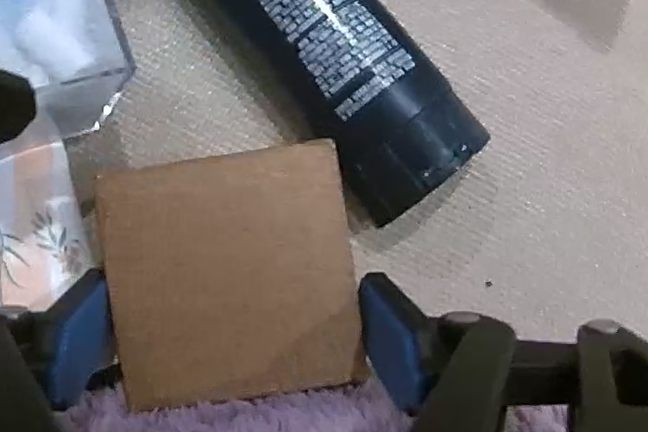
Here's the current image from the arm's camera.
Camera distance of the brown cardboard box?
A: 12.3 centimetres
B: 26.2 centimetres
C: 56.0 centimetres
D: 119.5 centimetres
A: 12.3 centimetres
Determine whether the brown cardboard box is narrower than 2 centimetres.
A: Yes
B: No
B: No
